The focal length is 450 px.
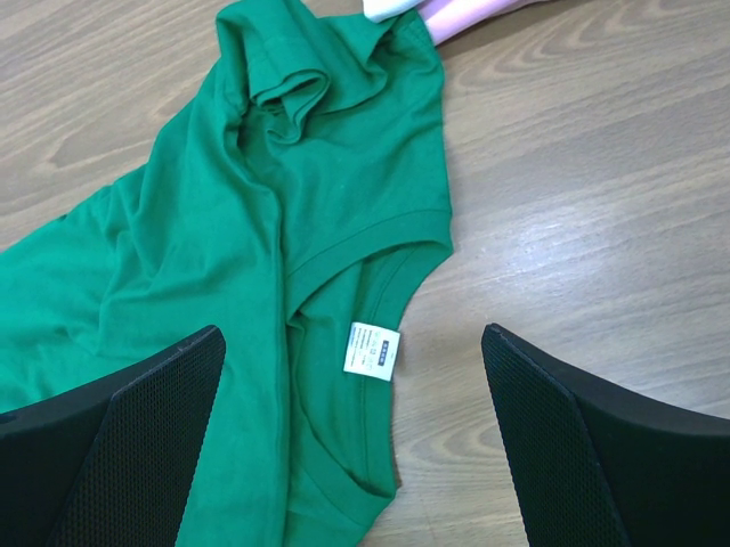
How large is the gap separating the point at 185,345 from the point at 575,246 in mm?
218

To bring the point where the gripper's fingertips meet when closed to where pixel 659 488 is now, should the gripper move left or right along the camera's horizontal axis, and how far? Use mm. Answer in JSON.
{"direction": "right", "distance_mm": 45}

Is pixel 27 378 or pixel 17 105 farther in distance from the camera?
pixel 17 105

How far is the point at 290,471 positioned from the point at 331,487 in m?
0.028

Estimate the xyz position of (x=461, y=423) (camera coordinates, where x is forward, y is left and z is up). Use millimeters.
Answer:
(264, -55, -87)

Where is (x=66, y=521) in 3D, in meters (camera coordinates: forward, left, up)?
(0.073, 0.050, -0.041)

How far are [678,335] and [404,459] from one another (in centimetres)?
16.9

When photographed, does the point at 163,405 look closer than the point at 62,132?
Yes

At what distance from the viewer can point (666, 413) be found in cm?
7.5

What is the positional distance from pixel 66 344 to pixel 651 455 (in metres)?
0.382

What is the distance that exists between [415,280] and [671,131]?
6.53 inches

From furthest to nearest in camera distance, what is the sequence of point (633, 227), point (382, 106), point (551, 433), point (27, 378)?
point (27, 378) → point (382, 106) → point (633, 227) → point (551, 433)

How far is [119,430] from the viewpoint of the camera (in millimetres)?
87

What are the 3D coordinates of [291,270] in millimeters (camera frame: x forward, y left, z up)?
(282, 48, 3)

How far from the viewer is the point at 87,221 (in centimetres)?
33.4

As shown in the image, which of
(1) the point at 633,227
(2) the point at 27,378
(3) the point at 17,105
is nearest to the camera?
(1) the point at 633,227

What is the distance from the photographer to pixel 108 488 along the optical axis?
8.4 centimetres

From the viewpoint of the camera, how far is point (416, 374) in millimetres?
273

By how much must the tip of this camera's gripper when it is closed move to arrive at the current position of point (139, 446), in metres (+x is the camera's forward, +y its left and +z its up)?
(-0.054, 0.043, -0.017)

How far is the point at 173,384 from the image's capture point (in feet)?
0.367

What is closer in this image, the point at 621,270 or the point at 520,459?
the point at 520,459

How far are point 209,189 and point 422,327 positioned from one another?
0.545 feet

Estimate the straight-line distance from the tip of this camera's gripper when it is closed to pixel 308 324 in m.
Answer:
0.141

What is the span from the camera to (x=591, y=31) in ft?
0.861

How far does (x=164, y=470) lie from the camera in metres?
0.106

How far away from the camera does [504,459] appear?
25.6cm

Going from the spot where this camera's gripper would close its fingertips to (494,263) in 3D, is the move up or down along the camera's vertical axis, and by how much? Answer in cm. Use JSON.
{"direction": "up", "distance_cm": 2.7}
